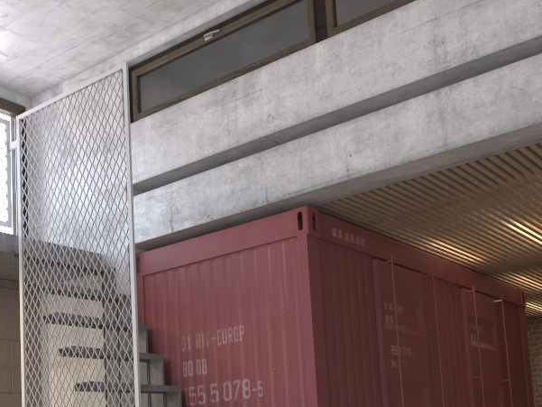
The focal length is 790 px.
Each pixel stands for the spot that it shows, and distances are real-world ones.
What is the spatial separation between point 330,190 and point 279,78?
104cm

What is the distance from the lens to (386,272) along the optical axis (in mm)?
7098

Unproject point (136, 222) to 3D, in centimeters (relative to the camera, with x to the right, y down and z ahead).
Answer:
(-122, 18, 726)

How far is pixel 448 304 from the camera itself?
8.17 metres

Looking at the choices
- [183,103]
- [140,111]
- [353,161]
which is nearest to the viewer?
[353,161]

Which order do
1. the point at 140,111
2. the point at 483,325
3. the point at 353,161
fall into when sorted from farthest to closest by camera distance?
the point at 483,325 → the point at 140,111 → the point at 353,161

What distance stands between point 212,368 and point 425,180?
90.1 inches

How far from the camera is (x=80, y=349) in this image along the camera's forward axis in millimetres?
6027

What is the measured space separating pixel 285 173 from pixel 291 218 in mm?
349

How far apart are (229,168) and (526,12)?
2530mm

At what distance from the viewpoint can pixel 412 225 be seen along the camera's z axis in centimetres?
718

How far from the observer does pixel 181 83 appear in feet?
24.3

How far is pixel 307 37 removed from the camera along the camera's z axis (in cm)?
662

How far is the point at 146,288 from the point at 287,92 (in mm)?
2153

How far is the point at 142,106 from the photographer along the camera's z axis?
767 centimetres

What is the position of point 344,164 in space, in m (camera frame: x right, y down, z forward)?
(0.54, -0.27, 6.01)

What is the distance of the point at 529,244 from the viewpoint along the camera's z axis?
8077 mm

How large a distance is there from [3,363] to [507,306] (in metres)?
5.84

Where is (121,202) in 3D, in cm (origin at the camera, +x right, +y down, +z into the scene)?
(-138, 0, 744)

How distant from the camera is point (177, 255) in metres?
7.00

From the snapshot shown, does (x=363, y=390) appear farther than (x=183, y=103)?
No

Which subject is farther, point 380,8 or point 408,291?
point 408,291

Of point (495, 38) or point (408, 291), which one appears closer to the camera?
point (495, 38)
